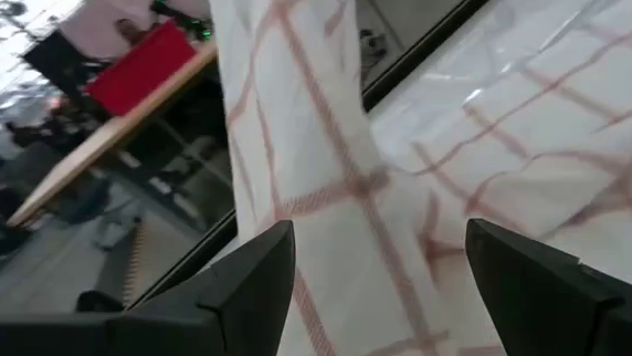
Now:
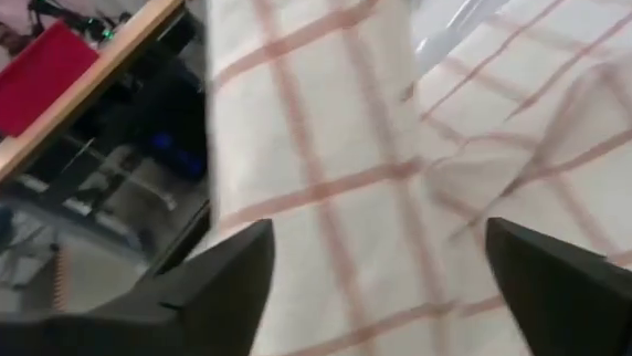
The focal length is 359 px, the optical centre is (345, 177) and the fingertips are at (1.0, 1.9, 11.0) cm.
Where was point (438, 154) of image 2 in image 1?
[500, 167]
